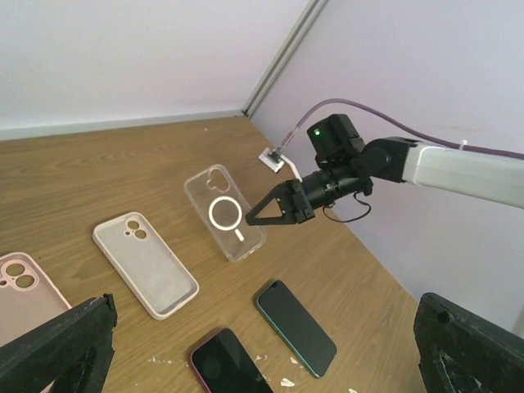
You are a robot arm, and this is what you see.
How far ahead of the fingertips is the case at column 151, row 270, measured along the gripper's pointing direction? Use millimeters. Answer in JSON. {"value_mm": 275}
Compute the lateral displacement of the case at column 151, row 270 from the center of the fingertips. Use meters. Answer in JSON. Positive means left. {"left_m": 0.146}
